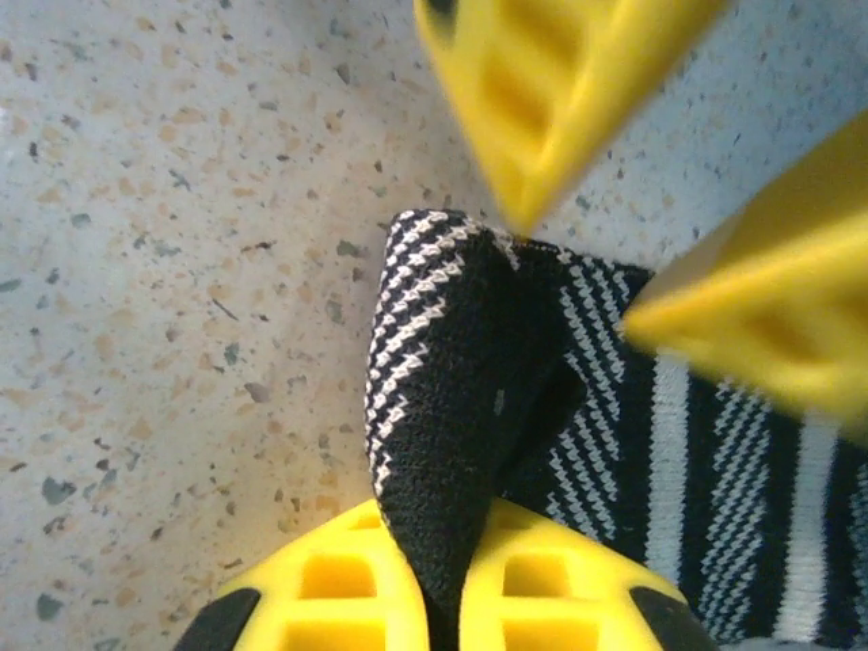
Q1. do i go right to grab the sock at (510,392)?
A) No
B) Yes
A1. B

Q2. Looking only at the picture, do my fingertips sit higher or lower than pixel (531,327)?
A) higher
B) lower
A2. B

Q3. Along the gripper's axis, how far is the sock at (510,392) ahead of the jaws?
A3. 0.5 centimeters

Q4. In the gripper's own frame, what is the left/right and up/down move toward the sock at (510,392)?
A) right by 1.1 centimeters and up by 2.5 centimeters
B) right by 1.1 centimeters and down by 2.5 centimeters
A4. A

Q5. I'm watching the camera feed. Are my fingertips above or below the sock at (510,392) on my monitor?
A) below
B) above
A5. A

